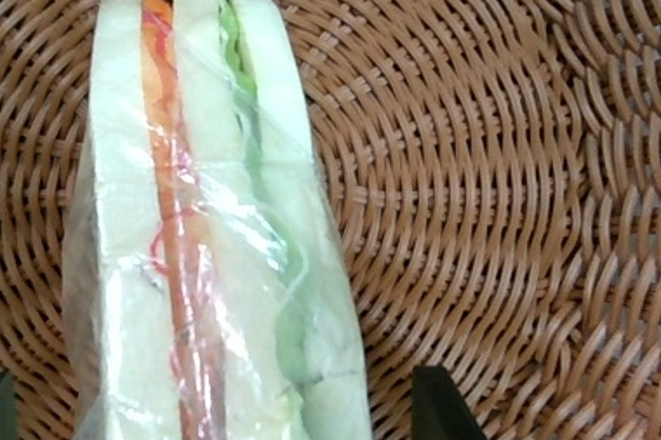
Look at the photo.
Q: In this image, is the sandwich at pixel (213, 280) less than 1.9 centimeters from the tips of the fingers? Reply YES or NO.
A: NO.
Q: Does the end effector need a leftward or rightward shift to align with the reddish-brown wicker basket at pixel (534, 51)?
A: Right, that's it.
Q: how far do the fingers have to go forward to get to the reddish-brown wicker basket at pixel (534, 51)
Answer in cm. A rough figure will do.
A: I'd say 6 centimeters.
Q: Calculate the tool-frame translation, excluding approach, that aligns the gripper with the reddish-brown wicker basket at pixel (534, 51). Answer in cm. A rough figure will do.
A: It's 10 centimeters to the right and 7 centimeters up.
